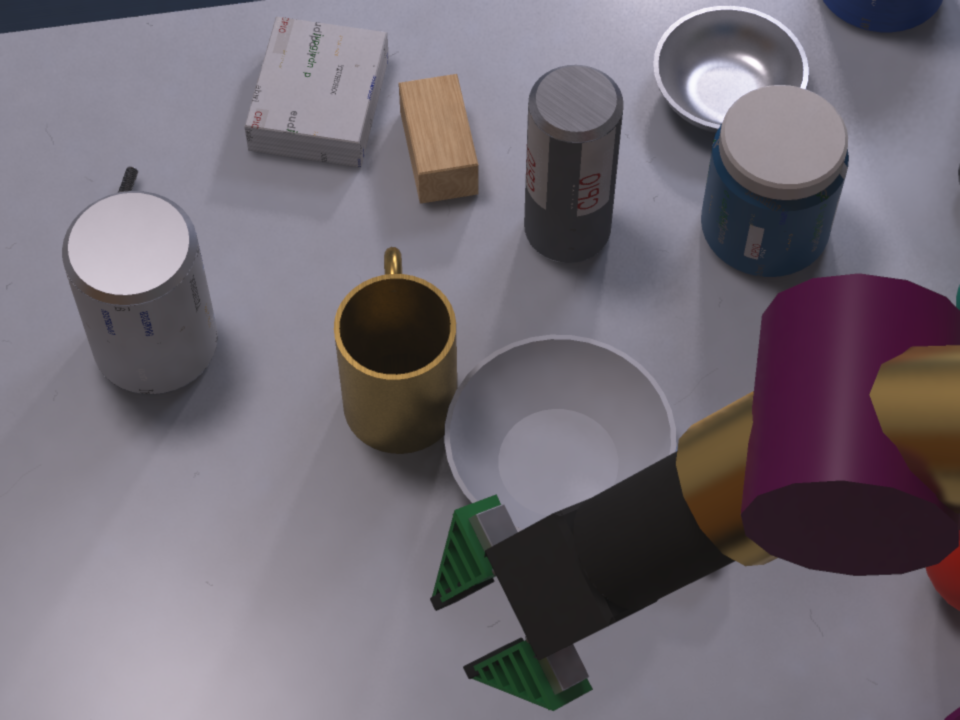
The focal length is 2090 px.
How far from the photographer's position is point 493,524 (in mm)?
972

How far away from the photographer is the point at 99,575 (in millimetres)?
1163

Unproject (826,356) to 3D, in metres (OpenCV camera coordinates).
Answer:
(0.139, -0.001, 0.836)

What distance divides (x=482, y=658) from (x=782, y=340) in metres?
0.229

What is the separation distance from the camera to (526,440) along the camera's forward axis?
3.937ft

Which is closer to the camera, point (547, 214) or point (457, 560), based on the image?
point (457, 560)

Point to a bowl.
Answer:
(554,424)

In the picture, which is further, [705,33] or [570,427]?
[705,33]

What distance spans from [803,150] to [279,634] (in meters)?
0.401

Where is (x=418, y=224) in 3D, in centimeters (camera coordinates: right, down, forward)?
(-3.8, -8.3, 127.7)

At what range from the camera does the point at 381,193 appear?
1288 mm

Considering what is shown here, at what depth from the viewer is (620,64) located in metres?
1.337

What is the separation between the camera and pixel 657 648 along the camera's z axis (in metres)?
1.142

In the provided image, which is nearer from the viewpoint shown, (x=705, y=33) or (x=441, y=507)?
(x=441, y=507)

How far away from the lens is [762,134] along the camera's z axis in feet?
3.907

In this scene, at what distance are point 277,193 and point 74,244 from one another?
0.181 meters

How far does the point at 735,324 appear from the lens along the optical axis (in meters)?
1.242

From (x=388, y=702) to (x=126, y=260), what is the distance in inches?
10.96
